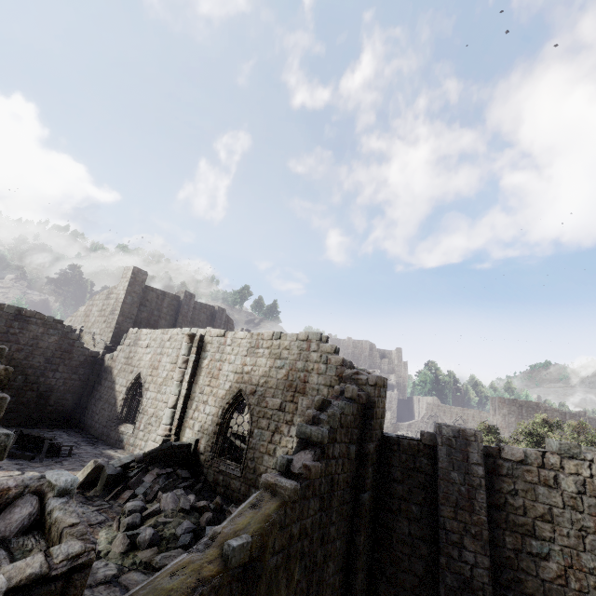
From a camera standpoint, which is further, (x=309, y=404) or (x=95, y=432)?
(x=95, y=432)

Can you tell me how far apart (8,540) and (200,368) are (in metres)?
12.8

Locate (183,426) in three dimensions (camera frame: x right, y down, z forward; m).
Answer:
(-5.67, 6.41, 14.80)

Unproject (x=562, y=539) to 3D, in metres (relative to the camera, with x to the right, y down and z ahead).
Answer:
(7.54, 6.88, 8.48)

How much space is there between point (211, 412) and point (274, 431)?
3.78m

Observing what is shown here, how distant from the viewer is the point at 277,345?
44.0 ft

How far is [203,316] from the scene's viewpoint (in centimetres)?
2936

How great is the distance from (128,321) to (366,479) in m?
20.5

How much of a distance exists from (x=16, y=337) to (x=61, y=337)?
7.37ft

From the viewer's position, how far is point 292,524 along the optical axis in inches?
261

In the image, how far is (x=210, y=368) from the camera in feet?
49.9

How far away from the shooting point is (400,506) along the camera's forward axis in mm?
9906

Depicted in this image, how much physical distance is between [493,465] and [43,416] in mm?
23888

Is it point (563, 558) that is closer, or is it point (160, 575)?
point (160, 575)

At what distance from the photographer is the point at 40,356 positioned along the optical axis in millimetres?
18453

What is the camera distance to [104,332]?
22328mm

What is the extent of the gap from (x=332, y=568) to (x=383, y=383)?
556 cm

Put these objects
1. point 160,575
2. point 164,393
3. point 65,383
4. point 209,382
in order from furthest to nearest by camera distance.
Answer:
point 65,383 > point 164,393 > point 209,382 > point 160,575

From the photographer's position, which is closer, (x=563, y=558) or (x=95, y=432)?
(x=563, y=558)

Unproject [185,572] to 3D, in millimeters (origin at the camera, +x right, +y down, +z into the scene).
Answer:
(-1774, 4336, 4711)

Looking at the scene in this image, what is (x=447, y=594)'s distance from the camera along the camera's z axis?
8555 millimetres

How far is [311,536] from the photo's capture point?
287 inches

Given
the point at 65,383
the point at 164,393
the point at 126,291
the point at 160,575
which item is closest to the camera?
the point at 160,575
